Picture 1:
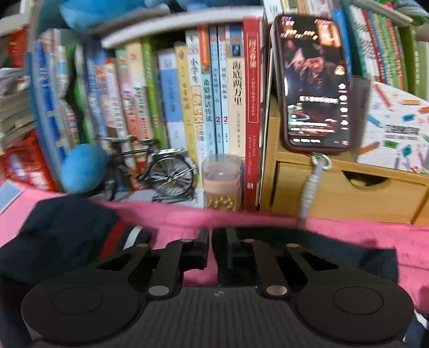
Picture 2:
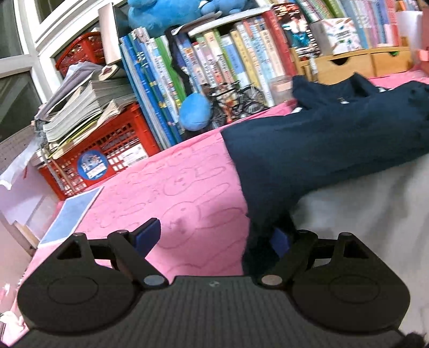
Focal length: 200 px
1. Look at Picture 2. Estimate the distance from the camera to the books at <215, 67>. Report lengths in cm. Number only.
40.5
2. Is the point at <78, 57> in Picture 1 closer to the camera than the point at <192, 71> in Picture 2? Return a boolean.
True
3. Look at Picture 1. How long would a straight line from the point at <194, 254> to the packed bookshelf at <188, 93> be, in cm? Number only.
21.7
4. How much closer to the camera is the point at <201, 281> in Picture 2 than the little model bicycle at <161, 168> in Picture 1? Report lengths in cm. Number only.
23.0
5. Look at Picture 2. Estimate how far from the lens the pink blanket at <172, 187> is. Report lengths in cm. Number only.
29.4
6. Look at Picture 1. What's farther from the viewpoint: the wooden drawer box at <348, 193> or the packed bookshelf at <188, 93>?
packed bookshelf
